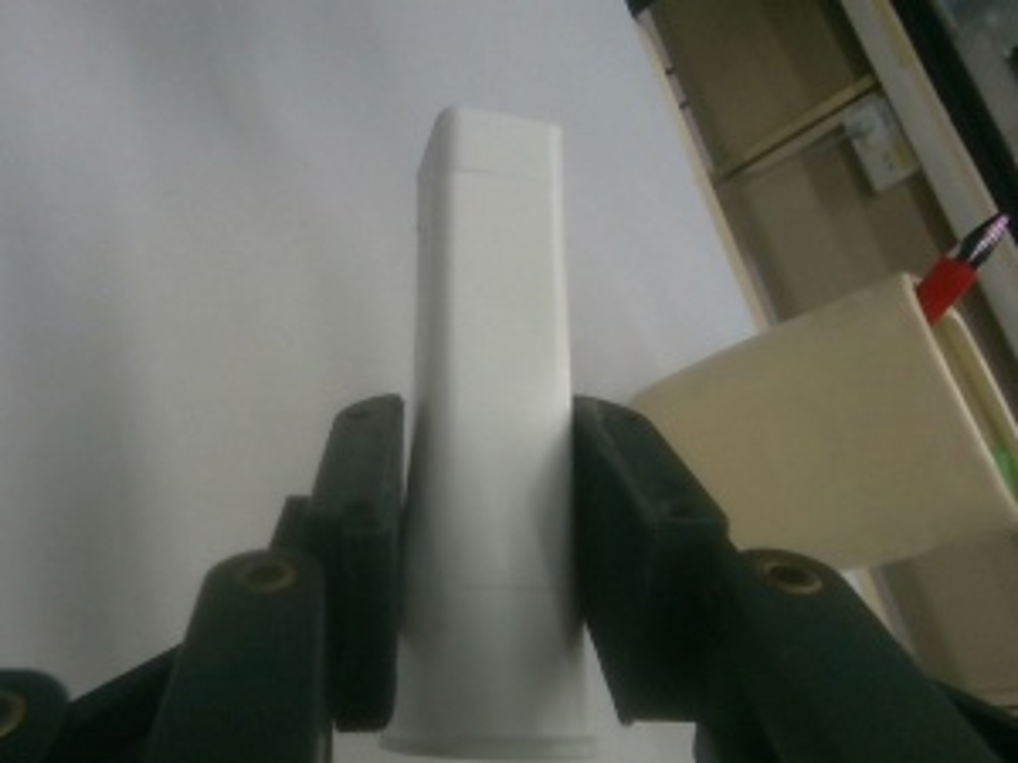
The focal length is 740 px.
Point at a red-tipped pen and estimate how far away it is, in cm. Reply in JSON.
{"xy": [962, 276], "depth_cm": 22.0}
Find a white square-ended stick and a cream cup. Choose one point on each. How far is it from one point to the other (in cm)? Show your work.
White square-ended stick: pixel (490, 445), depth ≈ 8.0 cm
Cream cup: pixel (836, 452), depth ≈ 22.6 cm
Offset in the image plane ≈ 12.1 cm
Depth offset = 22.6 - 8.0 = 14.6 cm
Total distance = √(offset in the image plane² + depth offset²) = √(12.1² + 14.6²) = 19.0 cm
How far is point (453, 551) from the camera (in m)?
0.076
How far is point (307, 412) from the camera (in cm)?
19.1
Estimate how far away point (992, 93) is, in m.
0.967
